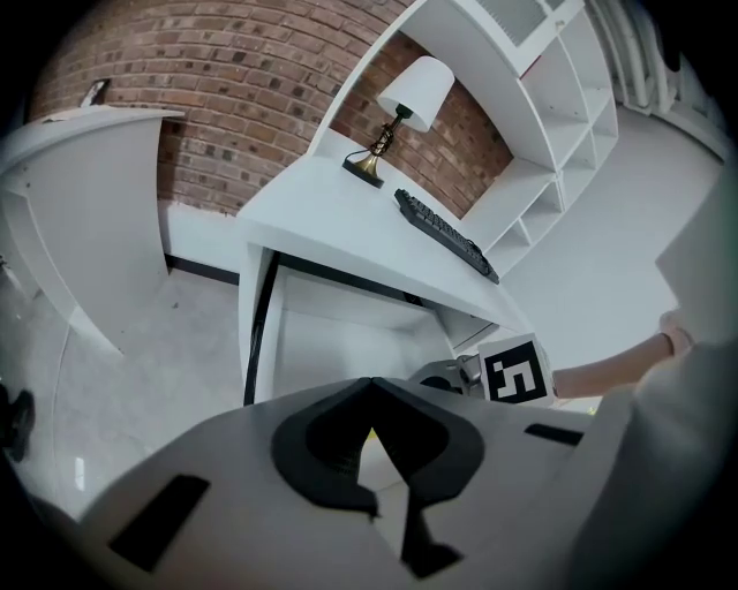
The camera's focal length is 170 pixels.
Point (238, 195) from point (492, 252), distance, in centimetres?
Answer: Approx. 127.2 cm.
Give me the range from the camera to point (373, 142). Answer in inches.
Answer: Approx. 20.7 in.
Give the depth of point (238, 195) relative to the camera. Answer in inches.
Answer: Approx. 21.9 in.
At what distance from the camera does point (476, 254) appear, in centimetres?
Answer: Approx. 45.7 cm.
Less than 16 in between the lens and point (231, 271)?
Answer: Nope.
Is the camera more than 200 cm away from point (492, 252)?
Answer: Nope.
